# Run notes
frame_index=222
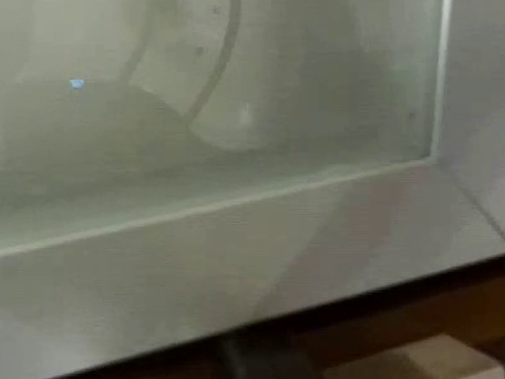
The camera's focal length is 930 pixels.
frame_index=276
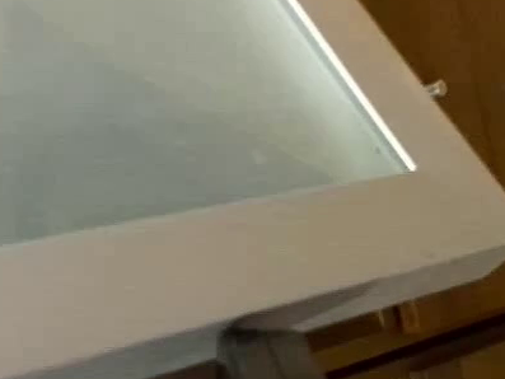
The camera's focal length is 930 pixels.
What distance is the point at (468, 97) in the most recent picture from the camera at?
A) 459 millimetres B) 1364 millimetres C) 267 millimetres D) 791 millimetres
D
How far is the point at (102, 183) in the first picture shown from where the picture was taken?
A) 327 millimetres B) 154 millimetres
B
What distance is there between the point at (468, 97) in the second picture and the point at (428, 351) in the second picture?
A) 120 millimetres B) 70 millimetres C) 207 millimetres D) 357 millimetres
C
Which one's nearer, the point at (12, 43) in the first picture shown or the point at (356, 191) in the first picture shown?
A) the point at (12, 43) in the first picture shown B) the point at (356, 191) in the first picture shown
A
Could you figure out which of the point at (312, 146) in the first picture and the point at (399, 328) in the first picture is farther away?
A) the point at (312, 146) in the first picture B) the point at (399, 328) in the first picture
B
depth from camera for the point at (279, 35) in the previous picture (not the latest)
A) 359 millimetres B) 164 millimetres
B
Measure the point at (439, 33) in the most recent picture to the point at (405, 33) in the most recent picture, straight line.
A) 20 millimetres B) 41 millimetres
B
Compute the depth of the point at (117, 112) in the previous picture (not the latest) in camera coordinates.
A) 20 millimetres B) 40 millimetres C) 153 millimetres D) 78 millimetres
C
